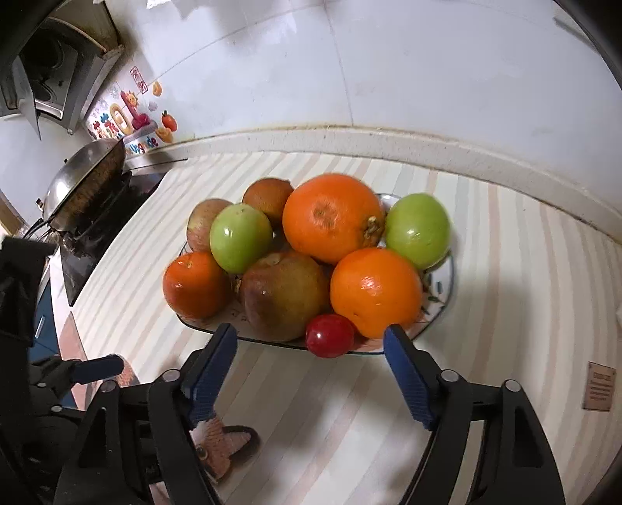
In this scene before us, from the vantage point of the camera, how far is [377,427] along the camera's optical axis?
140 millimetres

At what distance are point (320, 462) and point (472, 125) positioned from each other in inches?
14.80

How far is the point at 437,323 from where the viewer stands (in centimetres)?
17.2

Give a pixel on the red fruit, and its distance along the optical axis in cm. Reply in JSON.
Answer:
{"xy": [329, 335], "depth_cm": 14.3}

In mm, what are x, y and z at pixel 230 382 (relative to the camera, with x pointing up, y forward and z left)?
(-104, 186, 70)

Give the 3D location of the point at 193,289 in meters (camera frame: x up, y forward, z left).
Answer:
(-0.021, 0.184, 0.097)

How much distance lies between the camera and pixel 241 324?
197 mm

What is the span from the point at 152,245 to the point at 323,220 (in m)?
0.320

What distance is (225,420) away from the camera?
165 millimetres

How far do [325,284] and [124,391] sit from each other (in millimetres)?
135

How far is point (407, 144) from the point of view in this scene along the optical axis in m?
0.269

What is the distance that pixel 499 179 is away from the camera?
0.227m

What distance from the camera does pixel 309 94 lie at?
27.9cm

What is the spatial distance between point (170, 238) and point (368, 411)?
1.151ft

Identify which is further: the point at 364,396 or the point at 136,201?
the point at 136,201

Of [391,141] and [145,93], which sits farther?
[145,93]

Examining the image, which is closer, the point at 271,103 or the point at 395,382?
the point at 395,382

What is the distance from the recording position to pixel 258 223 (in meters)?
0.177
